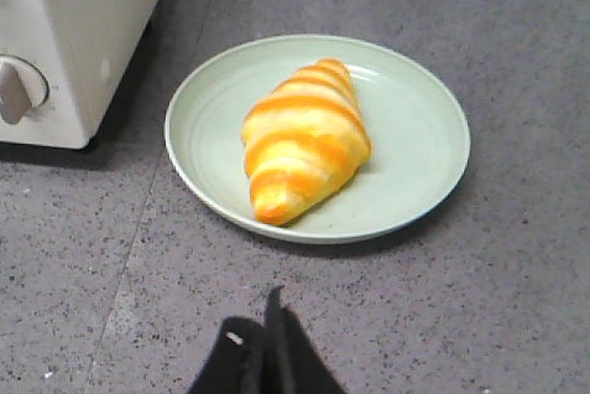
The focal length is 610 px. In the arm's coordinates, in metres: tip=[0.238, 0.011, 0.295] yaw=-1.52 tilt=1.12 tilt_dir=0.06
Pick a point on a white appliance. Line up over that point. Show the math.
White appliance: at (1, 20)
Spot straight below the gripper: below the image
Error right in the image ≈ -0.132 m
Error up in the image ≈ 0.223 m
Image right, in the arm's axes = (cos(yaw), sin(yaw)) = (cos(-1.52), sin(-1.52)) = (0.051, -0.999)
Image up, in the arm's axes = (-sin(yaw), cos(yaw)) = (0.999, 0.051)
Move = error right × image right + error up × image up = -0.132 × (0.051, -0.999) + 0.223 × (0.999, 0.051) = (0.216, 0.143) m
Target = tip + move = (0.238, 0.011) + (0.216, 0.143) = (0.454, 0.154) m
Distance to move = √(0.216² + 0.143²) = 0.259 m
Already lined up (within 0.02 m)? 0.259 ≥ 0.02, so no
